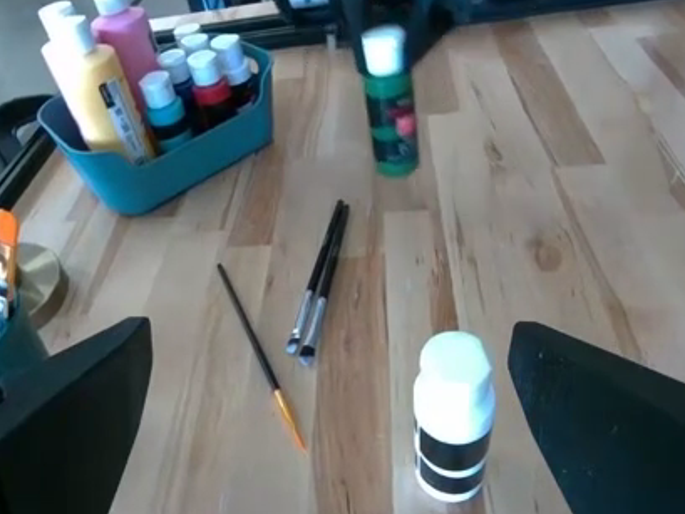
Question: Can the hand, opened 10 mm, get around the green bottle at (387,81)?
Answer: No.

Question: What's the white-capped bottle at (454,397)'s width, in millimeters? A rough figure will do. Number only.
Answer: 31

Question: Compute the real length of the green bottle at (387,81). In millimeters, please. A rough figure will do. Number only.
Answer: 103

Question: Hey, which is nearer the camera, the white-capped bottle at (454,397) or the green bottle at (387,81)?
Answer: white-capped bottle

